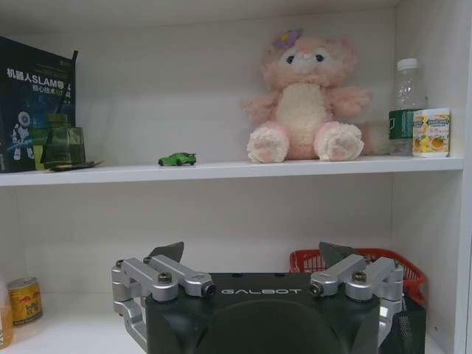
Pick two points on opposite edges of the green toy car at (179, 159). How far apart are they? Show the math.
Actual size: about 7.7 cm
Opposite edges: (158, 159), (196, 159)
Apparent size = 196 - 158 = 38 px
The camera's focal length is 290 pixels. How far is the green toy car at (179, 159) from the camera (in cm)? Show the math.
Distance from the camera = focal length * actual size / apparent size = 290 * 7.7 / 38 = 58.8 cm
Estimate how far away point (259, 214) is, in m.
0.716
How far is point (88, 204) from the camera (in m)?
0.744
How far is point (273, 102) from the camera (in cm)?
58.7
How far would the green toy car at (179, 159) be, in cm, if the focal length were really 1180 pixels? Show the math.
Distance from the camera = focal length * actual size / apparent size = 1180 * 7.7 / 38 = 239.1 cm
